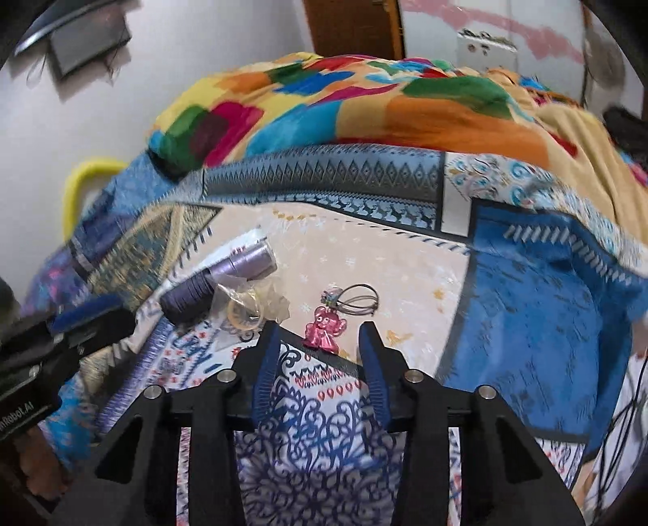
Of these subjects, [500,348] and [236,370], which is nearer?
[236,370]

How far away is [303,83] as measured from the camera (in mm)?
440

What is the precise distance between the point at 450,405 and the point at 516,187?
20.7 cm

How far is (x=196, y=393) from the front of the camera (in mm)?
71

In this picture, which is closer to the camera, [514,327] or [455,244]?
[514,327]

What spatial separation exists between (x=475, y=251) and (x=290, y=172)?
23.0 cm

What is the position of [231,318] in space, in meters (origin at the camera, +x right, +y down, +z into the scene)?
(-0.055, 0.034, 0.156)

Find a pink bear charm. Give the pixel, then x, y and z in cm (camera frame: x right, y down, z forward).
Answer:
(324,327), at (0.5, 3.6, 14.5)

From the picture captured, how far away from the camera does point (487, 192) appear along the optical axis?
7.14 inches

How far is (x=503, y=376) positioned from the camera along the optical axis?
102mm

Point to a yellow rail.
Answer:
(87, 177)

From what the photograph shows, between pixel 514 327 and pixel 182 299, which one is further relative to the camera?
pixel 182 299

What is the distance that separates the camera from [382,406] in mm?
72

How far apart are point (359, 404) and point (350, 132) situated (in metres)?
0.254

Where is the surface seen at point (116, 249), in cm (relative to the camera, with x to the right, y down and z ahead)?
(-28.1, -2.6, 26.9)

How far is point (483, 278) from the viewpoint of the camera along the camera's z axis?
0.139 meters

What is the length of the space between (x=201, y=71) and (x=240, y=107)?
114.8cm

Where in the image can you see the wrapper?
(252, 307)

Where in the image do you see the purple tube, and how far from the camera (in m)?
(214, 283), 0.156 m

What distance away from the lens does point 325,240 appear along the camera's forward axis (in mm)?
183

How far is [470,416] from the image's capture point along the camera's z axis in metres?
0.060
